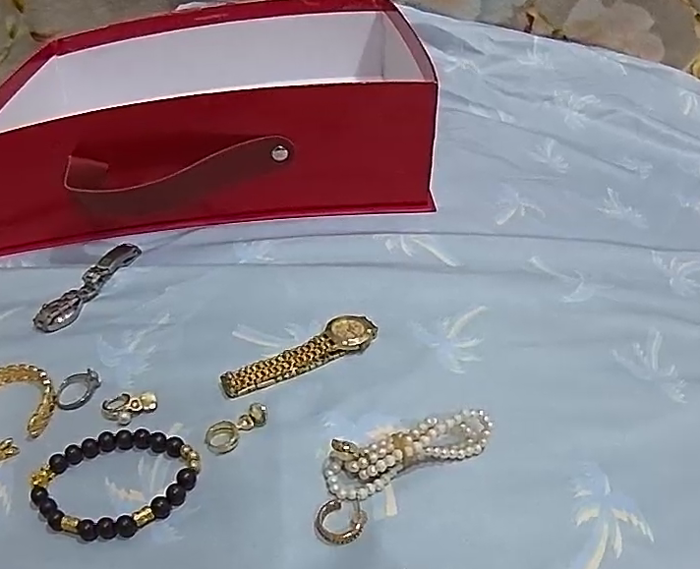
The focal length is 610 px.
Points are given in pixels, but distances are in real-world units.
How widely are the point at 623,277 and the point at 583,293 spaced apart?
0.039 m

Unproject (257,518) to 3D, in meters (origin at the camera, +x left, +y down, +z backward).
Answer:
(0.035, 0.087, -0.215)

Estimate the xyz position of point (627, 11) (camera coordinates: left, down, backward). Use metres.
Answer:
(-0.320, -0.342, -0.618)

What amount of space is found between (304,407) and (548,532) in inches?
4.59

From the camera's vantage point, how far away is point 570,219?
1.332ft

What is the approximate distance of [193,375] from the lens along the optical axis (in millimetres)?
279

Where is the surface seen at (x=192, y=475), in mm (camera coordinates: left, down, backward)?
(63, 74, -227)

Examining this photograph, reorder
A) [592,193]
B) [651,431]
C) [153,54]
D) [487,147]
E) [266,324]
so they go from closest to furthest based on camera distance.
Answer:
[651,431], [266,324], [592,193], [487,147], [153,54]

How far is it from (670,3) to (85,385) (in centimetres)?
71.6

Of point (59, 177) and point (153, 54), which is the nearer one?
point (59, 177)

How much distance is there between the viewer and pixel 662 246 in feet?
1.259

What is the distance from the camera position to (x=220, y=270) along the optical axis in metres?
0.347

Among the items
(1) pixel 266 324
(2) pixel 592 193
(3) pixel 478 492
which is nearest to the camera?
(3) pixel 478 492

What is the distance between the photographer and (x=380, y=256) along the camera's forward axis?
35.7 cm

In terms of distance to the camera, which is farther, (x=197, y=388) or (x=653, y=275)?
(x=653, y=275)

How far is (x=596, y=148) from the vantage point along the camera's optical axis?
50.8 cm

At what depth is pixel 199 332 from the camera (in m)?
0.305

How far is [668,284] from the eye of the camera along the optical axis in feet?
1.134

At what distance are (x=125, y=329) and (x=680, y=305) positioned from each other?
0.317 m

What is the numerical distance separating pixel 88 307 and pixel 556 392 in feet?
0.836

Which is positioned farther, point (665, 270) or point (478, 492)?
point (665, 270)

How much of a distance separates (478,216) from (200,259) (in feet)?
0.594

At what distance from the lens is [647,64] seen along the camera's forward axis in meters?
0.627
